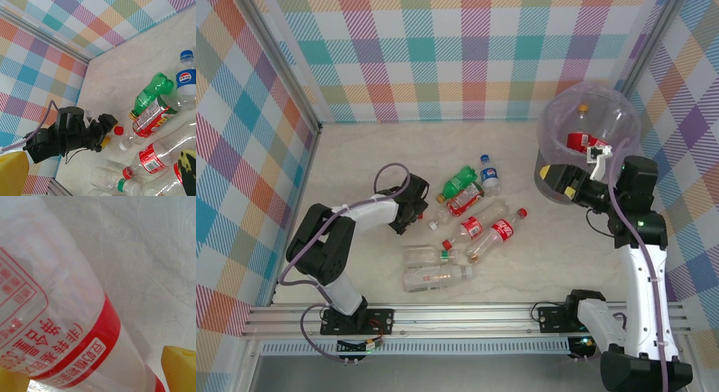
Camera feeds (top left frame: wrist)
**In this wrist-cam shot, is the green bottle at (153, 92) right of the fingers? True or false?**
True.

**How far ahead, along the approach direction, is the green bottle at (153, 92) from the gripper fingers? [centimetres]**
33.7

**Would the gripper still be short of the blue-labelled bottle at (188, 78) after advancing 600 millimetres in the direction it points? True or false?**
False.

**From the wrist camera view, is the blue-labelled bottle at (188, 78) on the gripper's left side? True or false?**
False.

